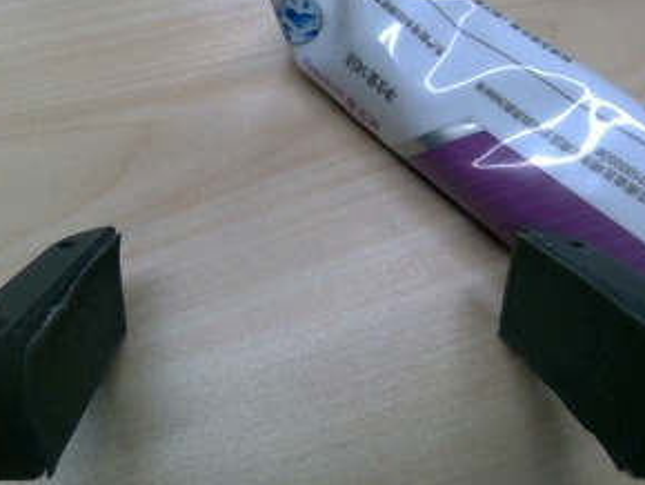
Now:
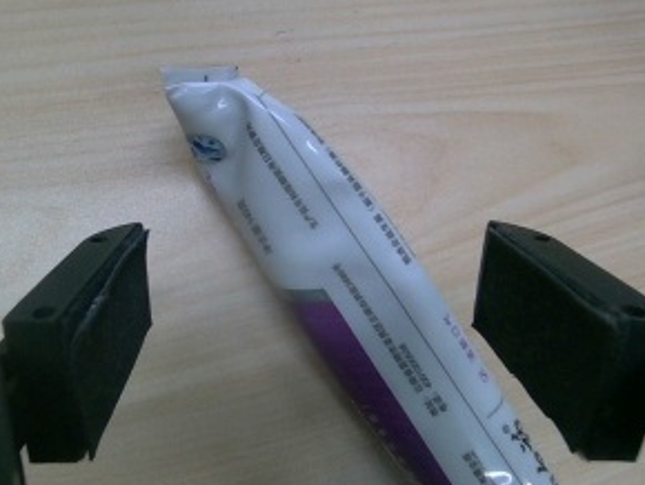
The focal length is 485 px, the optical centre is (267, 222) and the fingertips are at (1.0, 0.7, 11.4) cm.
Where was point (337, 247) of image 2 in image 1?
[475, 65]
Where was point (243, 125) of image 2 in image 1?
out of view
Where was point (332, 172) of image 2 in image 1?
out of view
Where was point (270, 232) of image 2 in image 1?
[389, 75]
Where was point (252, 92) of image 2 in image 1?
out of view
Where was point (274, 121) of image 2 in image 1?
out of view
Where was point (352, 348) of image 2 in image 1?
[524, 176]
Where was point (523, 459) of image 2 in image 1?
out of view
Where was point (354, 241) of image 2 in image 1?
[493, 52]
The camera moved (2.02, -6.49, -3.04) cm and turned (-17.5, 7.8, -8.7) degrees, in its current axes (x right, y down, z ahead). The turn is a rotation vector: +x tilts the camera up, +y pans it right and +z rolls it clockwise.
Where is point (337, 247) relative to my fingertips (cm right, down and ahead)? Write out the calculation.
Match in image 1: (475, 65)
Lens distortion: small
Without the rotation = (475, 65) rotated by (17.5, -7.8, 8.7) degrees = (460, -73)
Disparity in y = -73 - 247 = -320 px
Pixels from centre = -73 - 222 = -295 px
Depth = (focal length * move down - pixels from centre * move ahead) / disparity = (485 * (-6.49) - (-295) * (-3.04)) / (-320) = (-3147.65 - 896.8) / (-320) = -4044.45 / (-320) = 12.6 cm
Right of the camera = (x - centre x) * depth / focal length = (337 - 267) * 12.6 / 485 = 1.8 cm
Down from the camera = (y - centre y) * depth / focal length = (247 - 222) * 12.6 / 485 = 0.6 cm
Offset = (right, down, depth) - fingertips = (1.8, 0.6, 12.6) - (1.0, 0.7, 11.4) = (0.8, -0.1, 1.2) cm
Between the fingers? maybe
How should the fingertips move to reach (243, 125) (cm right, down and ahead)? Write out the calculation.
Match in image 1: out of view, so can't triangulate
Depth: about 12.4 cm
Right of the camera = (x - centre x) * depth / focal length = (243 - 267) * 12.4 / 485 = -0.6 cm
Down from the camera = (y - centre y) * depth / focal length = (125 - 222) * 12.4 / 485 = -2.5 cm
Offset = (right, down, depth) - fingertips = (-0.6, -2.5, 12.4) - (1.0, 0.7, 11.4) = (-1.6, -3.2, 1.0) cm
Between the fingers? no
